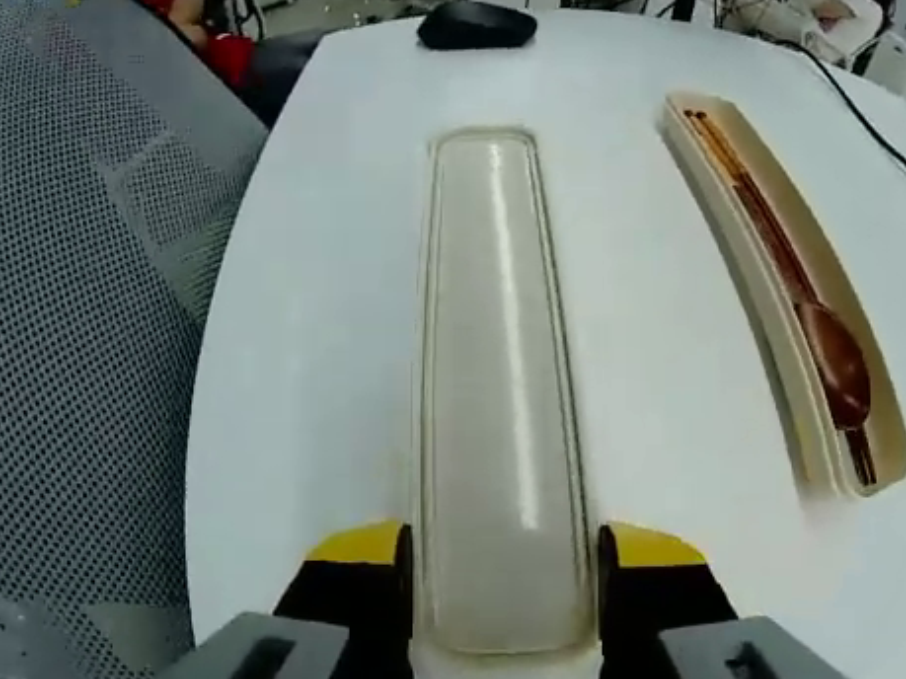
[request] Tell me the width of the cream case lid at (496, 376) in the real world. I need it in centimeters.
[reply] 5.1 centimeters
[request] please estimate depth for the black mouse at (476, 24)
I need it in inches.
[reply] 10.3 inches
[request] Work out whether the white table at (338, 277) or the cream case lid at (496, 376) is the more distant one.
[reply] The white table
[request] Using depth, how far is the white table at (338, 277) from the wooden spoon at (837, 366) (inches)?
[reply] 8.3 inches
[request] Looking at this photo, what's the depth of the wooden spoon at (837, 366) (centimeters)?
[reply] 12.5 centimeters
